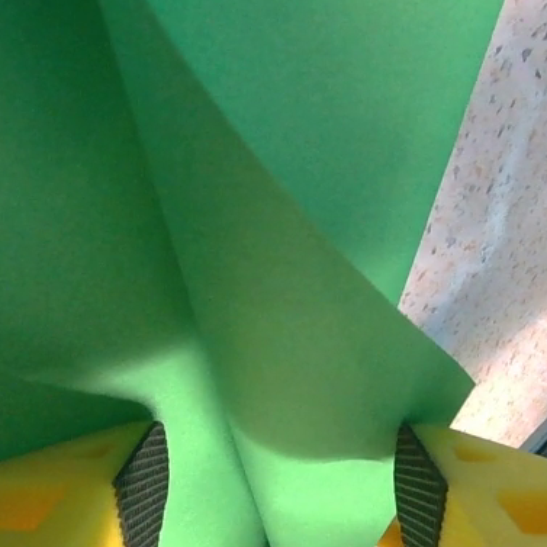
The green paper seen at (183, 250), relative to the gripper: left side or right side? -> My answer: left.
